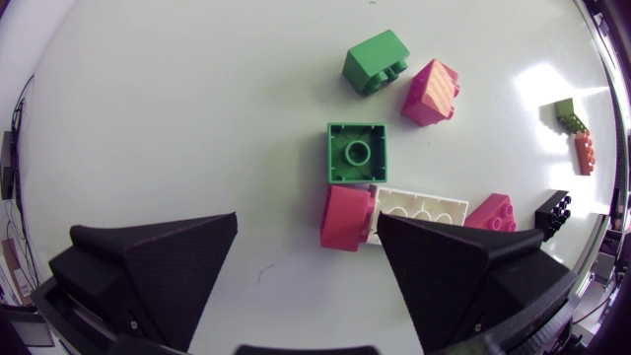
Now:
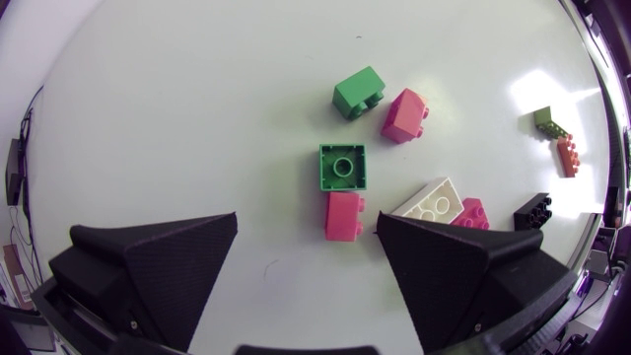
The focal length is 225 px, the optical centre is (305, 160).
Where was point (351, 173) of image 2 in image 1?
[368, 160]
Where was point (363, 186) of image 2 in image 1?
[382, 178]
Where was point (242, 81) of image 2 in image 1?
[233, 49]
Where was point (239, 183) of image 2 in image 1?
[227, 171]
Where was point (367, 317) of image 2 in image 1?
[375, 326]
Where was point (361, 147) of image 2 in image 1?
[381, 128]
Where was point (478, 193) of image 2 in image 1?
[504, 189]
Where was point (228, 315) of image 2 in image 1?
[219, 320]
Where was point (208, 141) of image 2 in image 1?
[192, 121]
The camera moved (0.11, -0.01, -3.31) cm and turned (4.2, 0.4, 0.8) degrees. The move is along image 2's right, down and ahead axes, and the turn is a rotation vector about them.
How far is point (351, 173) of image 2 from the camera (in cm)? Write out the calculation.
Same point in image 1: (368, 160)
Lens distortion: small
With the camera's turn undone = (368, 160) rotated by (-4.2, -0.4, -0.8) degrees = (367, 176)
Shift in x = 367 - 351 = 16 px
Pixels from centre = 367 - 305 = 62 px
Depth = (focal length * move right - pixels from centre * move ahead) / shift = (225 * 0.11 - 62 * (-3.31)) / 16 = (24.75 - (-205.22)) / 16 = 229.97 / 16 = 14.4 cm
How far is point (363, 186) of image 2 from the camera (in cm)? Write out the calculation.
Same point in image 1: (382, 178)
Lens distortion: small
With the camera's turn undone = (382, 178) rotated by (-4.2, -0.4, -0.8) degrees = (381, 194)
Shift in x = 381 - 363 = 18 px
Pixels from centre = 381 - 305 = 76 px
Depth = (focal length * move right - pixels from centre * move ahead) / shift = (225 * 0.11 - 76 * (-3.31)) / 18 = (24.75 - (-251.56)) / 18 = 276.31 / 18 = 15.4 cm
